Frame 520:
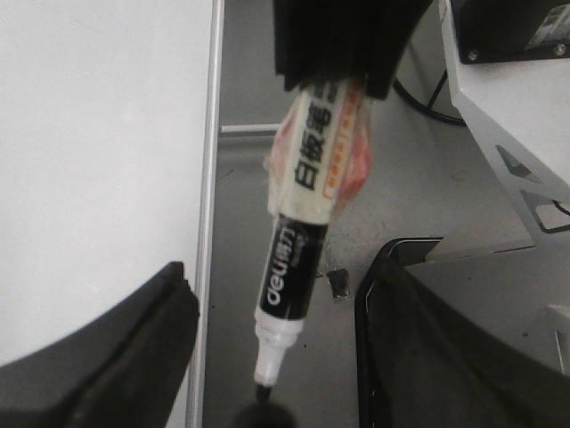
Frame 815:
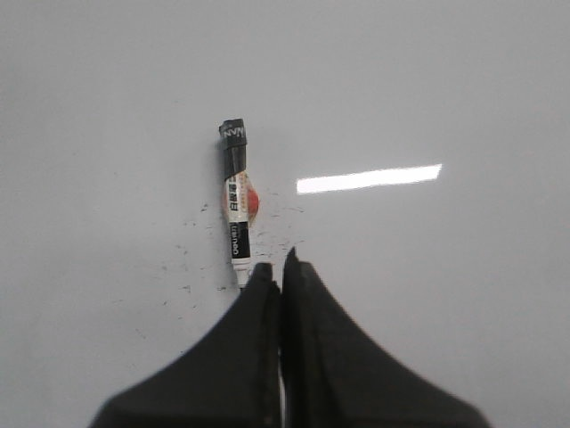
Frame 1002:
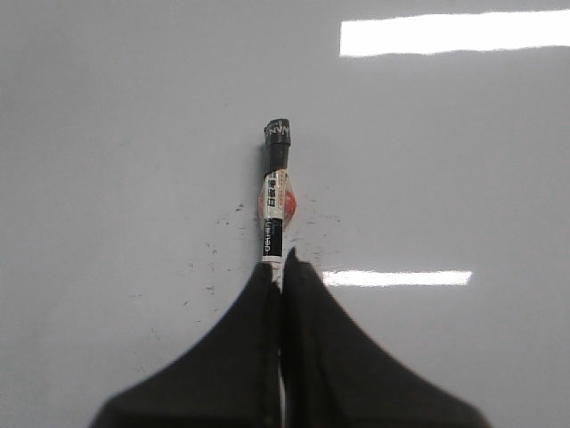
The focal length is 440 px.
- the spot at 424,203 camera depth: 337 mm
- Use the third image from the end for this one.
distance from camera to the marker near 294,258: 118 mm
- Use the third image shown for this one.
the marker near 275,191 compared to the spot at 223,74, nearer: The marker near 275,191
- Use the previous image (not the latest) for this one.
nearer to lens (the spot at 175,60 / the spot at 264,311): The spot at 264,311
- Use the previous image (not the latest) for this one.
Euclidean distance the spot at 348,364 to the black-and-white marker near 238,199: 257 mm
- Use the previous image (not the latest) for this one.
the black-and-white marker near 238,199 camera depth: 323 mm
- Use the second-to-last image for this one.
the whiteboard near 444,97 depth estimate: 355 mm
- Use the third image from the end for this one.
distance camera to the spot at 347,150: 116 mm
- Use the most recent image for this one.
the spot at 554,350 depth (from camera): 312 mm
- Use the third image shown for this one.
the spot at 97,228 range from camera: 334 mm
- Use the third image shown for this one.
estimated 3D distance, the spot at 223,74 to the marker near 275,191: 119 mm
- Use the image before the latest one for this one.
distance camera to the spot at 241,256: 320 mm
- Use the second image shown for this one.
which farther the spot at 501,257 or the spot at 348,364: The spot at 501,257
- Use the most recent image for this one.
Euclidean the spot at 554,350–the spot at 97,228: 346 mm
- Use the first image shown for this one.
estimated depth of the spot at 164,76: 428 mm
